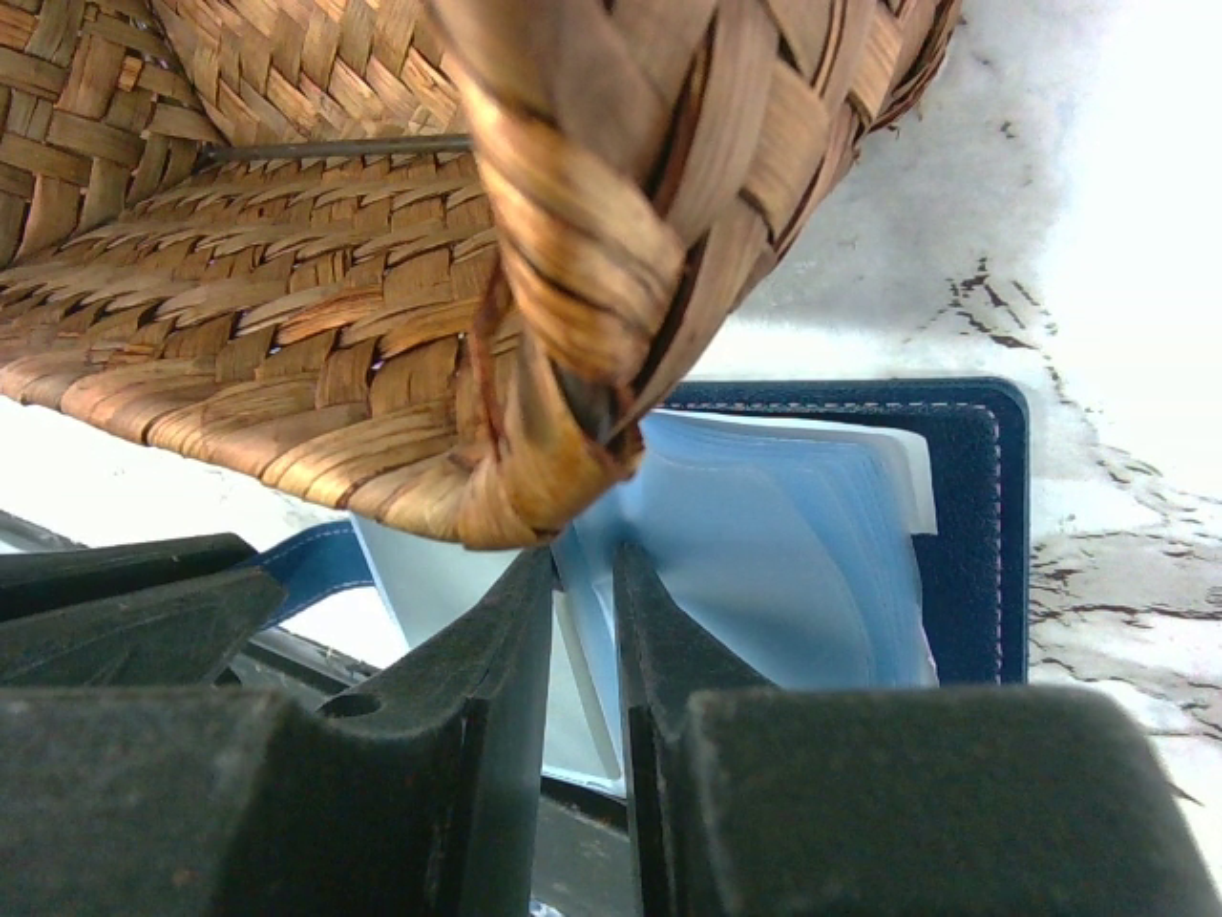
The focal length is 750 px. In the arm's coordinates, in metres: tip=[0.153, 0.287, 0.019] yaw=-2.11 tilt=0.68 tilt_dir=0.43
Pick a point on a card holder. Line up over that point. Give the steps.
Card holder: pixel (969, 421)
Spot straight below the gripper: (589, 558)
Error right in the picture ≈ 0.061 m
Error up in the picture ≈ 0.044 m
Picture right, in the arm's axes = (cos(yaw), sin(yaw)) = (cos(-2.11), sin(-2.11)) = (-0.513, -0.858)
Picture up, in the arm's axes = (-sin(yaw), cos(yaw)) = (0.858, -0.513)
Move = error right × picture right + error up × picture up = 0.061 × (-0.513, -0.858) + 0.044 × (0.858, -0.513) = (0.006, -0.075) m
New position = tip + move = (0.153, 0.287) + (0.006, -0.075) = (0.159, 0.212) m
Distance to move = √(0.006² + (-0.075)²) = 0.075 m
Lined up already (within 0.02 m)? 0.075 ≥ 0.02, so no
